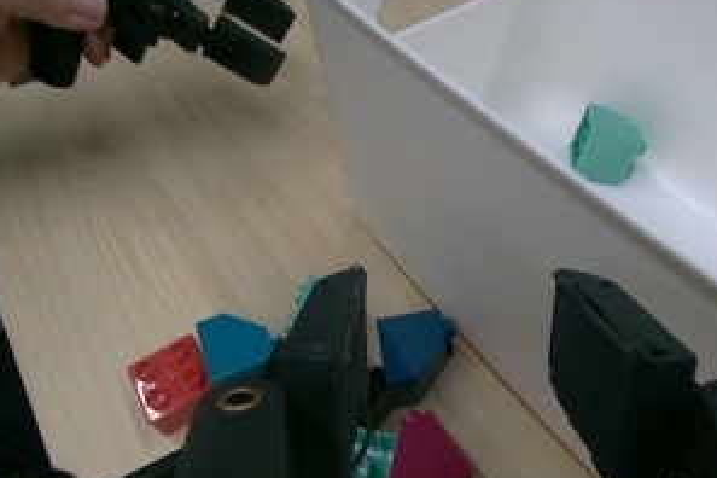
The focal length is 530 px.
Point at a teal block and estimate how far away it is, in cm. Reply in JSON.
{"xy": [609, 143], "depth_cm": 29.1}
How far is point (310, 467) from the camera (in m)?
0.075
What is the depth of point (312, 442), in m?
0.074
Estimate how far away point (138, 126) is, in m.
0.359
